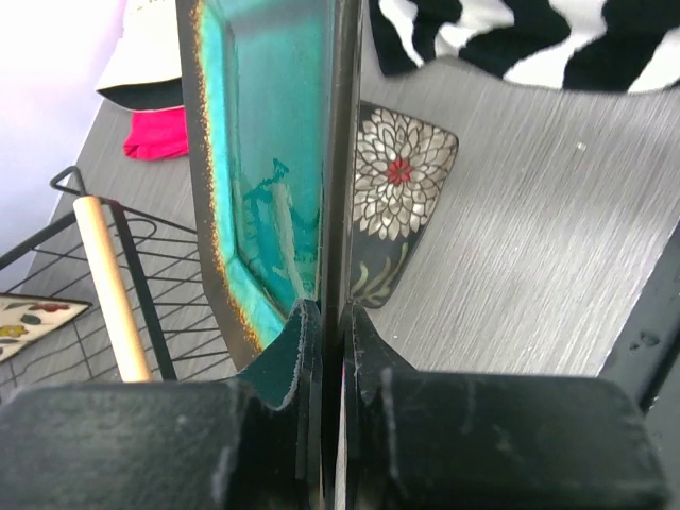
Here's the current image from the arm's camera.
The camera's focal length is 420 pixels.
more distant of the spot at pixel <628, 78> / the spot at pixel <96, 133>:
the spot at pixel <96, 133>
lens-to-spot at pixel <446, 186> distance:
0.423 m
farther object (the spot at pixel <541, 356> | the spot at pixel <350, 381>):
the spot at pixel <541, 356>
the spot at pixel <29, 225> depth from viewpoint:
0.586 m
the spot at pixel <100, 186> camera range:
0.580 m
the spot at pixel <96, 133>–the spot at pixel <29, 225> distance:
0.162 m
